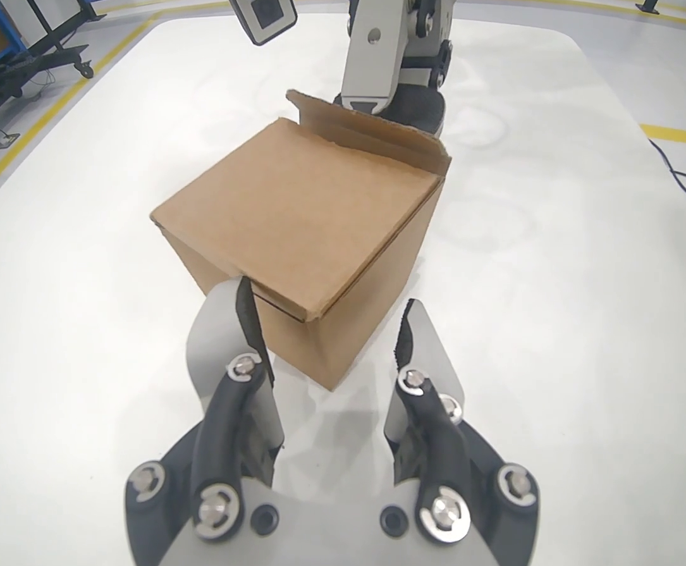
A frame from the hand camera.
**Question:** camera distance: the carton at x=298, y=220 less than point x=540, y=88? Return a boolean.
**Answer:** True

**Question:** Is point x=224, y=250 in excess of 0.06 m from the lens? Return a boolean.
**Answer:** True

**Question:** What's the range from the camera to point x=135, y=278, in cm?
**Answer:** About 19.4 cm

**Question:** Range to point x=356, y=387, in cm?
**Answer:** About 15.4 cm

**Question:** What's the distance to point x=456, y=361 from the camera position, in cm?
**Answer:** About 16.2 cm

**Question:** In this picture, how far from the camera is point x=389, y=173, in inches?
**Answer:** About 5.1 in

